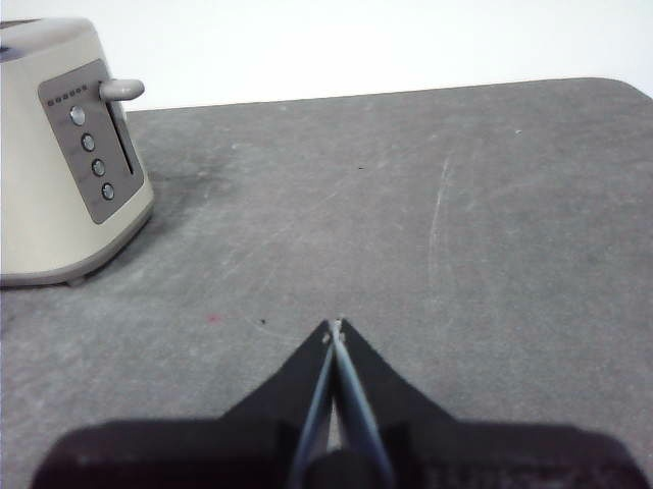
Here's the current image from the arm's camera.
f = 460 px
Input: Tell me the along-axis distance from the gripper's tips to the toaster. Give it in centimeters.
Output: Close to 22.4 centimeters.
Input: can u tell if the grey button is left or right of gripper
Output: The answer is left.
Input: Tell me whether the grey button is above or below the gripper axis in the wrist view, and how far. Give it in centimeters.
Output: About 3.6 centimeters up.
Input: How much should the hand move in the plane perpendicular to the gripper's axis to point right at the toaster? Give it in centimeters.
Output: Correction is 19.3 centimeters to the left and 1.3 centimeters up.
